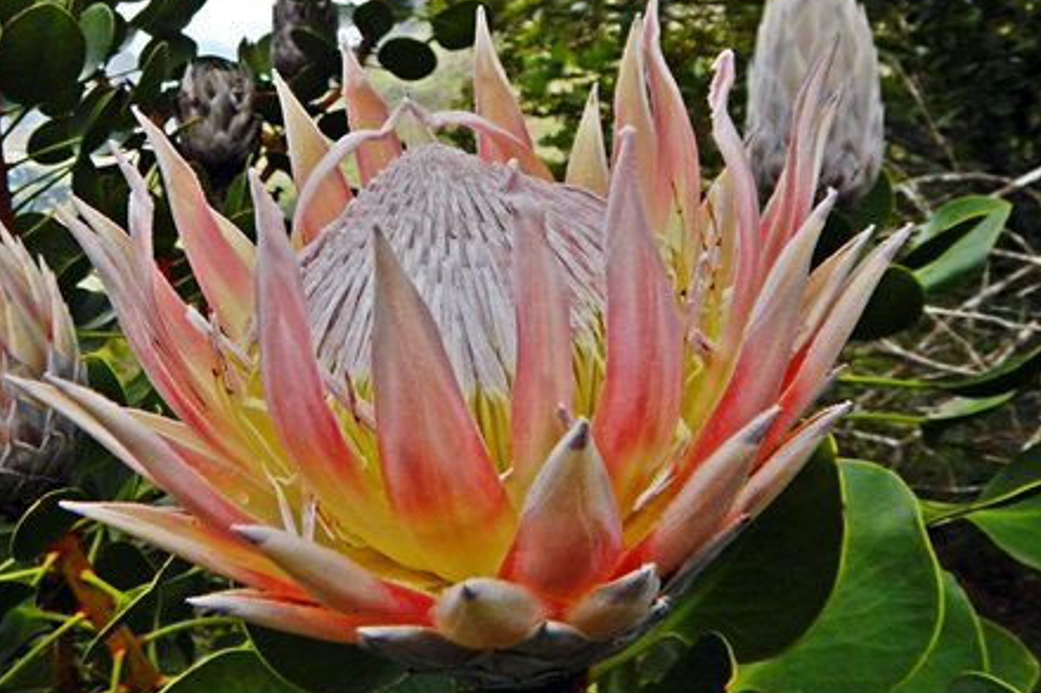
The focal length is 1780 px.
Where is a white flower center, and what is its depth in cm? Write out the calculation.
Position in the image: (448, 261)
Endpoints: (306, 292), (602, 228)
Size in the image = sqrt((602 - 306)**2 + (292 - 228)**2) = 303 px
Actual size ~ 8.0 cm
Distance = focal length * actual size / size in the image = 1780 * 8.0 / 303 = 47.0 cm
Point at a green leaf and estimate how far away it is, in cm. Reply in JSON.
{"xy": [864, 606], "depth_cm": 52.6}
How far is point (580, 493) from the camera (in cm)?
39.5
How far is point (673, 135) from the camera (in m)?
0.487
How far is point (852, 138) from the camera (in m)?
0.636
